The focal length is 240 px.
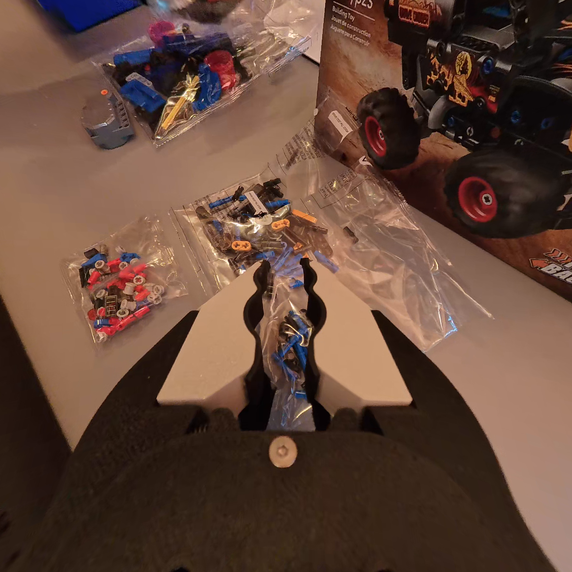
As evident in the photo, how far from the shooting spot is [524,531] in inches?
1.69

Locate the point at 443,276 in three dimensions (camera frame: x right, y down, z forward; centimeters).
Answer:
(12.5, -0.7, 19.1)

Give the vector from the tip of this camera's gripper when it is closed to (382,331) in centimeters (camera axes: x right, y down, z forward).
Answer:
(3.3, 3.1, -6.8)

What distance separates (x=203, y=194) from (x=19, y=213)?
0.169 meters

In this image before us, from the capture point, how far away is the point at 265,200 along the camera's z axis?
214 millimetres

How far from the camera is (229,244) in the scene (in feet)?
0.667

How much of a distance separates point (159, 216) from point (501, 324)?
0.956 ft

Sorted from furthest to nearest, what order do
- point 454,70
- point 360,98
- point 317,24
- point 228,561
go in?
point 317,24 → point 360,98 → point 454,70 → point 228,561

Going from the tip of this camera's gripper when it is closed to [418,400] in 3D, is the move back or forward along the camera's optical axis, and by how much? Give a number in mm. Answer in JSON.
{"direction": "back", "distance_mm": 89}

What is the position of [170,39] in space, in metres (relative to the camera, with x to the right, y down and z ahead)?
(-0.127, -0.270, 0.263)

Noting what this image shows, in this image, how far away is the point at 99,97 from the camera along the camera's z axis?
23.4 centimetres

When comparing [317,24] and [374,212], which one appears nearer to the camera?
[374,212]

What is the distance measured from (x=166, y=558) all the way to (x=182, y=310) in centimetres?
16.5

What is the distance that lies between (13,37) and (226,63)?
305 mm

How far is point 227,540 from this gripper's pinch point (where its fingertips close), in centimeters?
12.7

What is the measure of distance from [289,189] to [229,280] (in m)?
0.102

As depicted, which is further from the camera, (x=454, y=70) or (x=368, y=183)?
(x=368, y=183)

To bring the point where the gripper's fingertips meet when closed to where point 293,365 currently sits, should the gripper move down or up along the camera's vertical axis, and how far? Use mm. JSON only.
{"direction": "down", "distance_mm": 71}

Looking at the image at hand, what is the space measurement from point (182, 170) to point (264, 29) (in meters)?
0.231

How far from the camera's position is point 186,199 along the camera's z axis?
22.2 cm

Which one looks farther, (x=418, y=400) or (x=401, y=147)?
(x=401, y=147)

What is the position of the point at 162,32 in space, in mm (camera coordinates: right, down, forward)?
(-138, -284, 269)

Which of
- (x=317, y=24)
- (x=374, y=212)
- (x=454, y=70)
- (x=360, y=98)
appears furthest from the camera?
(x=317, y=24)

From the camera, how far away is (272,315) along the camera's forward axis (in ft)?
0.594

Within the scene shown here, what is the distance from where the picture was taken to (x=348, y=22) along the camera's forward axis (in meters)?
0.145

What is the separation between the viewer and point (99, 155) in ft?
0.792

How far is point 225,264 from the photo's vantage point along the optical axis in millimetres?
198
